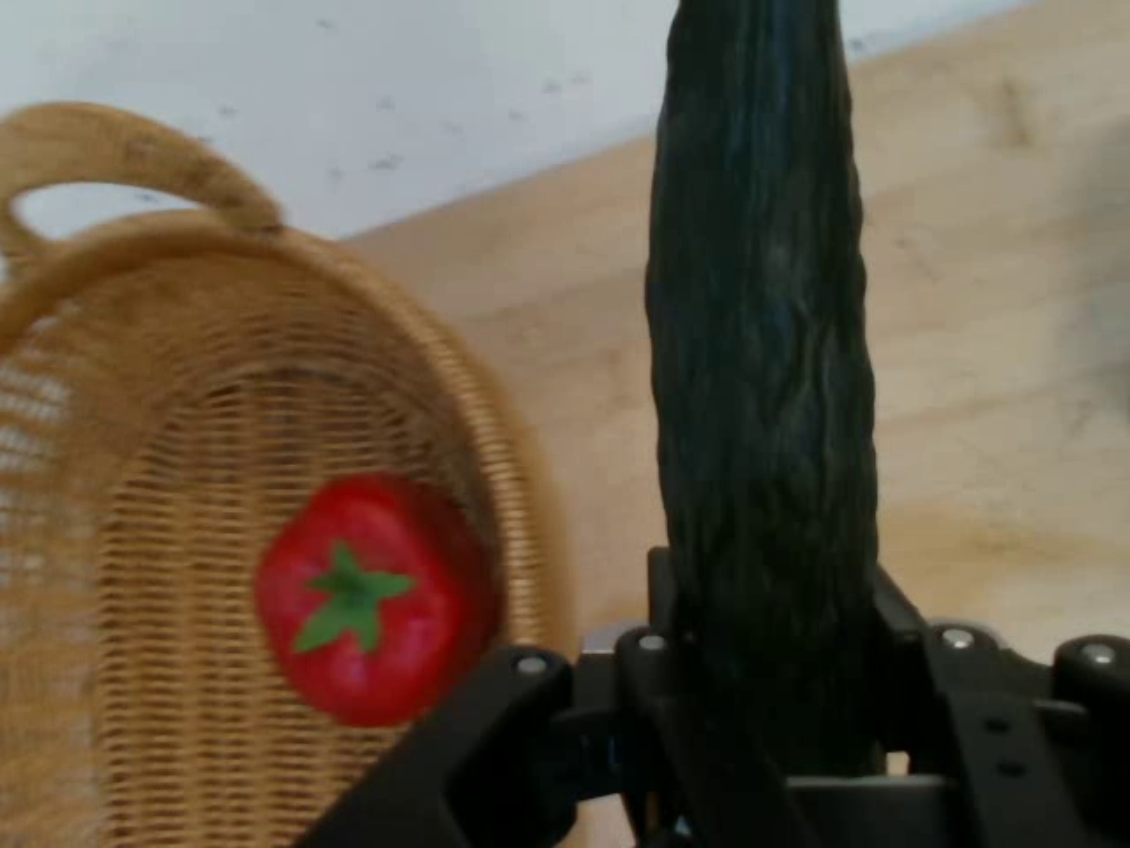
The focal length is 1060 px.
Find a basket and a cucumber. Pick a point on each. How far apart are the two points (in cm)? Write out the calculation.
Basket: at (159, 530), depth ~ 42.2 cm
Cucumber: at (761, 355), depth ~ 13.6 cm
Offset across the image ~ 19.1 cm
Depth offset = 42.2 - 13.6 = 28.6 cm
Total distance = sqrt(offset across the image**2 + depth offset**2) = sqrt(19.1**2 + 28.6**2) = 34.4 cm
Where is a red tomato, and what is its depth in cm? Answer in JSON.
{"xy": [371, 598], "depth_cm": 33.8}
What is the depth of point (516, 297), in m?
0.378
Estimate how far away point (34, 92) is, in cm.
45.2
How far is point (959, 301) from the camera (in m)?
0.332
